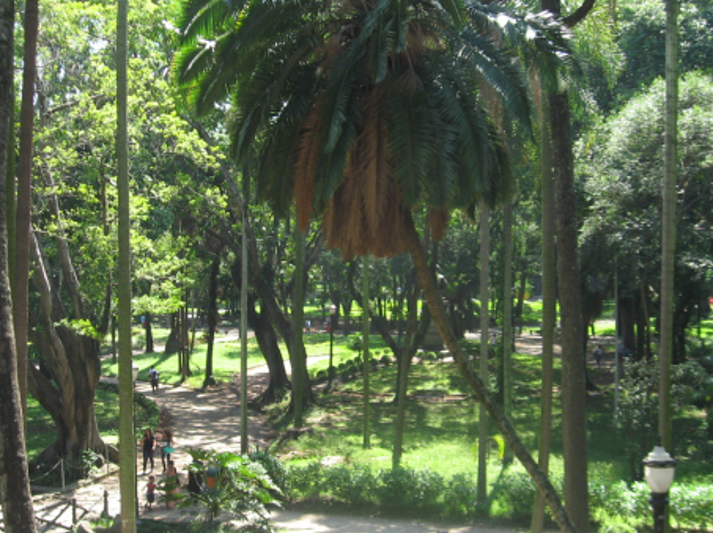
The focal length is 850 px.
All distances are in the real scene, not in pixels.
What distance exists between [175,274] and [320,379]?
14.9 m

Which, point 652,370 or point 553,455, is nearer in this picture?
point 652,370

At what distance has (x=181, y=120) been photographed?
80.3ft

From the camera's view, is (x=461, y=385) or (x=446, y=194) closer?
(x=446, y=194)

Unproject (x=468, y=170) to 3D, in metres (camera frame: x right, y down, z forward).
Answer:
(1.35, -1.16, 10.30)

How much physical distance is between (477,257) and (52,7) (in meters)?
27.9

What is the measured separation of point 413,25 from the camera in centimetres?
1073

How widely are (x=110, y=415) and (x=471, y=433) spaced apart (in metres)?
14.7

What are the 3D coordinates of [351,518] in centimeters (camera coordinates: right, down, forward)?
(-11, 588, 1972)

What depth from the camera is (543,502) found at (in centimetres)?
1269

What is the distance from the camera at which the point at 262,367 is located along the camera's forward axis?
51.2m

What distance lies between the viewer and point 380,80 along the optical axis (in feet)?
31.5

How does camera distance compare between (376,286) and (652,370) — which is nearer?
(652,370)

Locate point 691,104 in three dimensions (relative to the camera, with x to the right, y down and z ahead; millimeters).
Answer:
(10932, -5290, 28022)

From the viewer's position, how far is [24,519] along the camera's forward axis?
26.8ft

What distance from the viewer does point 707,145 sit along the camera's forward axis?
26589 mm

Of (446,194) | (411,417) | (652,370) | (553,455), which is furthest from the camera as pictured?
(411,417)

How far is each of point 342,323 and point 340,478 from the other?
53.5 meters

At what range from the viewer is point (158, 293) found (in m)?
25.6

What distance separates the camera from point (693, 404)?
2833 cm

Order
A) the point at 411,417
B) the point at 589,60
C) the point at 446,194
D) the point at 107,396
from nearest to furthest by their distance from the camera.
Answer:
1. the point at 446,194
2. the point at 589,60
3. the point at 411,417
4. the point at 107,396

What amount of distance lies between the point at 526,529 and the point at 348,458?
7560mm

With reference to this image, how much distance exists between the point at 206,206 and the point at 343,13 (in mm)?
21316
